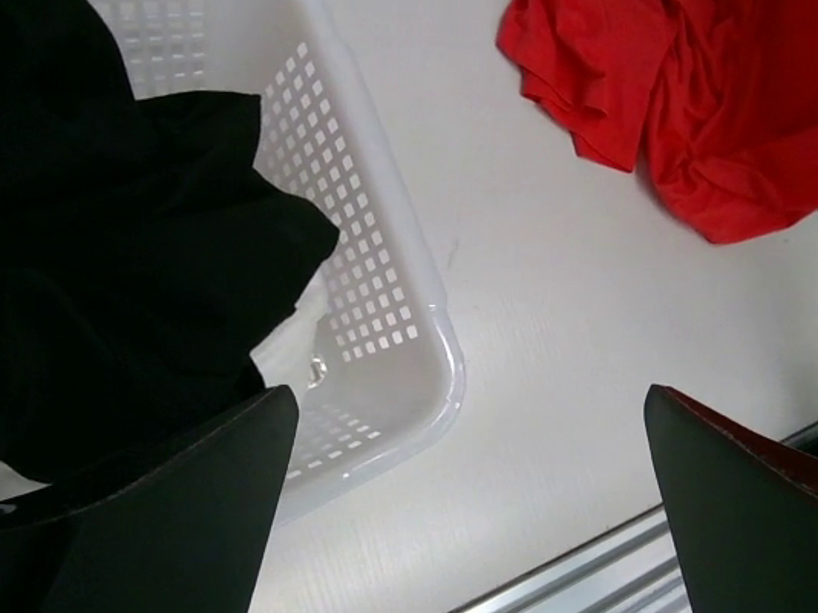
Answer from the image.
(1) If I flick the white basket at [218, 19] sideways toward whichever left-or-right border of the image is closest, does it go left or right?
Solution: left
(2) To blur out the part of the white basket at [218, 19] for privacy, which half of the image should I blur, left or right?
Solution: left
